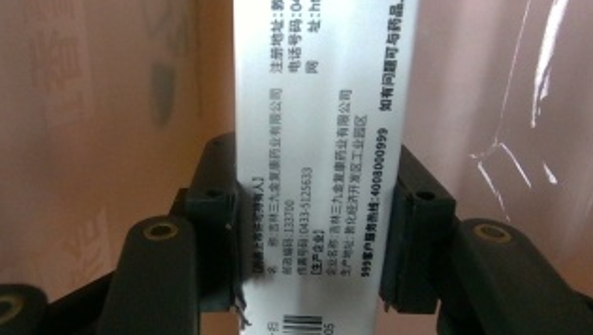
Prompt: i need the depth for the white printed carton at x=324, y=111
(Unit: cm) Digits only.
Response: 7.6

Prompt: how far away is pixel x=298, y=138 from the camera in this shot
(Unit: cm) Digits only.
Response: 7.8

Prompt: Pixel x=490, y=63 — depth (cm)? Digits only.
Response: 14.9

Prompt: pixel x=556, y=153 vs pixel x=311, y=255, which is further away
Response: pixel x=556, y=153

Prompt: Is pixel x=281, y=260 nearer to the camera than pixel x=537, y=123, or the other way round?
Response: pixel x=281, y=260

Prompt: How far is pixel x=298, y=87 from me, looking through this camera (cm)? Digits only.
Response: 7.4

